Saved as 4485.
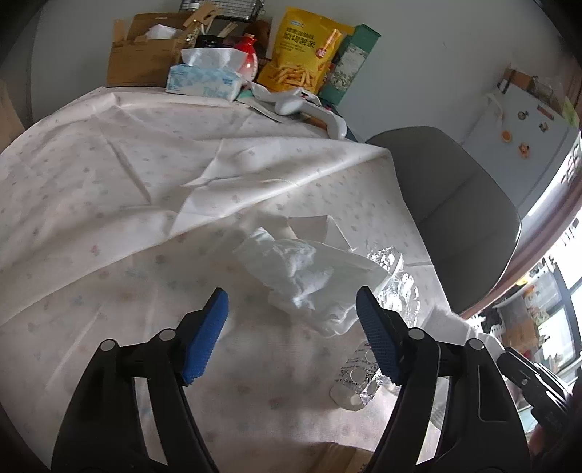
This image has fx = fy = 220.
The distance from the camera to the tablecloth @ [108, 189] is 150mm.
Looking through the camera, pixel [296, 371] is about 125mm away.
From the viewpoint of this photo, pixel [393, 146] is 494mm away.
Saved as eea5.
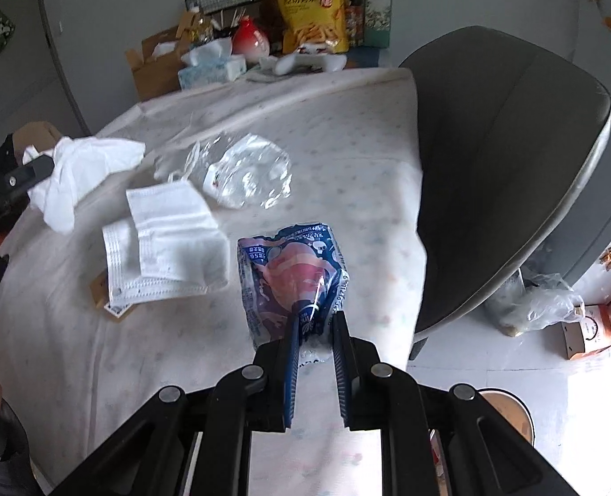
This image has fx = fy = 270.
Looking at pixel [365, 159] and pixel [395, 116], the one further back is pixel [395, 116].
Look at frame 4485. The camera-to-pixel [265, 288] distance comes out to 157mm.
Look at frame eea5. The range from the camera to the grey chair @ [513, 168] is 280mm.
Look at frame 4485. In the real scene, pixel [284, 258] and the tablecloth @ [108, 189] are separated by 170mm, point to point.
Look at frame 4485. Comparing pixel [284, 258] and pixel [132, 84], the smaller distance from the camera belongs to pixel [284, 258].
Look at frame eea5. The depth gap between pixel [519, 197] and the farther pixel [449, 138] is 175mm.
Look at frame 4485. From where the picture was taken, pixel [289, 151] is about 275mm away.
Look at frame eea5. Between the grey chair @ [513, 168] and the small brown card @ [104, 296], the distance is 467mm.
